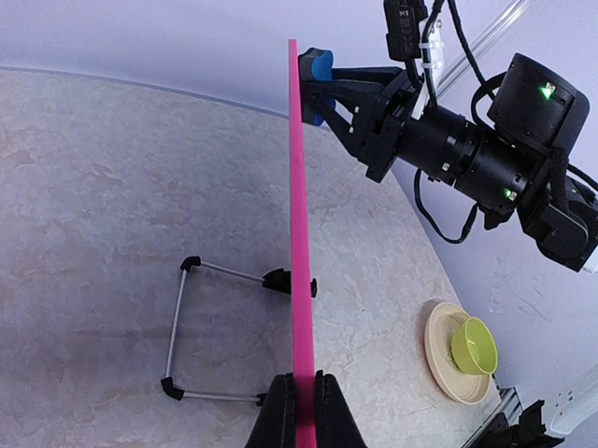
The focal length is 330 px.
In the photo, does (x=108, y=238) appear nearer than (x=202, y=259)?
Yes

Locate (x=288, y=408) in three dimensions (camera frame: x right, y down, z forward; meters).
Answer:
(-0.003, 0.046, 0.074)

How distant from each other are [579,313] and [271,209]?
2.161ft

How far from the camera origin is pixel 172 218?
15.06 inches

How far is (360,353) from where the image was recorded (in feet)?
1.389

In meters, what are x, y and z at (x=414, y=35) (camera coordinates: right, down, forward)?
(0.078, -0.129, 0.190)

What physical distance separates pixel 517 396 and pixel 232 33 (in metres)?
0.972

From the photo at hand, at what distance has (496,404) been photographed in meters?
0.525

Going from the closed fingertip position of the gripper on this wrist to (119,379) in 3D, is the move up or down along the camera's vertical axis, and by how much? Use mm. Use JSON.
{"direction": "down", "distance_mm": 91}

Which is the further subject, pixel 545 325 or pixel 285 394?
pixel 545 325

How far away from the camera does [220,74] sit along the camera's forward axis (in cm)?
56.9

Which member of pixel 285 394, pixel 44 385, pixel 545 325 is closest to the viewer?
pixel 285 394

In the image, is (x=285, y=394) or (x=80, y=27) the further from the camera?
(x=80, y=27)

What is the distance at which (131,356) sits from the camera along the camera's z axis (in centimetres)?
26.6

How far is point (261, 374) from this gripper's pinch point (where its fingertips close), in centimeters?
26.6

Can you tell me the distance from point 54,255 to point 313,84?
30.1cm

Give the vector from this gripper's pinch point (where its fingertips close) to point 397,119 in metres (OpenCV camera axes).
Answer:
(0.069, -0.126, 0.130)

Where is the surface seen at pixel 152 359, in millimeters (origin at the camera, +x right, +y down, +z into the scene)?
(-141, 130, 277)

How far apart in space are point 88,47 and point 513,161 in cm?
60.1

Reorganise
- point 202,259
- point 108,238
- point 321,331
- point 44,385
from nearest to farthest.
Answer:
point 44,385 → point 108,238 → point 202,259 → point 321,331

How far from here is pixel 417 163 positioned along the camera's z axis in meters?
0.247

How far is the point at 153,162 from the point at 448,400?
58.8 cm

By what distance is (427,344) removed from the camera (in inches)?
19.12

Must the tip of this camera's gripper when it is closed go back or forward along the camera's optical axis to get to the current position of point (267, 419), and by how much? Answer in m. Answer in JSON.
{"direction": "back", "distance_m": 0.026}

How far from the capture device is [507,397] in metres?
0.566

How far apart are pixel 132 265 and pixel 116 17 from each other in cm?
39.3

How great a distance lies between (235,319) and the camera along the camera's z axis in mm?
355
